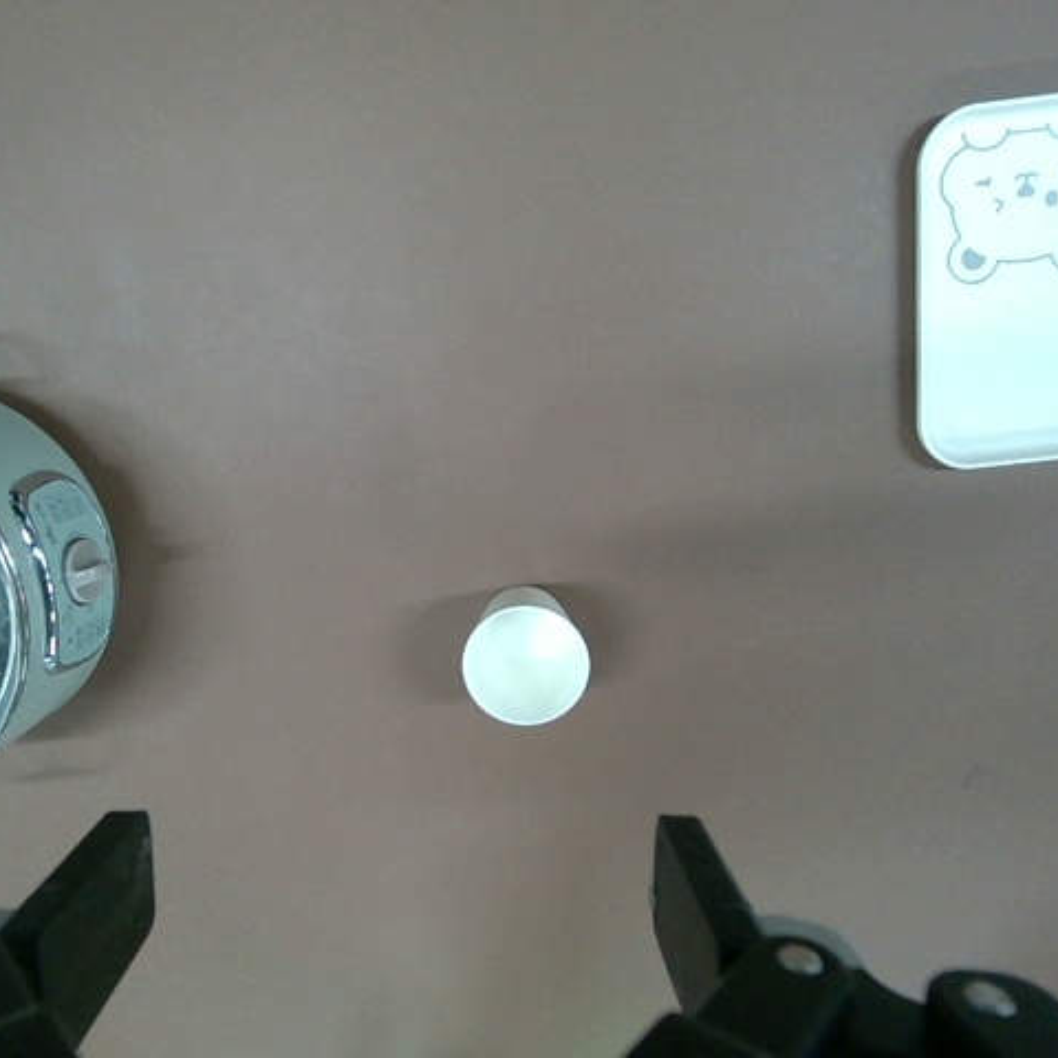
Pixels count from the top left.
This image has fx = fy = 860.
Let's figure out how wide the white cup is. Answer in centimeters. 7.7 centimetres, roughly.
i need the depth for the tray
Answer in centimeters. The camera is 52.4 centimetres from the tray.
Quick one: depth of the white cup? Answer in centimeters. Close to 51.4 centimetres.
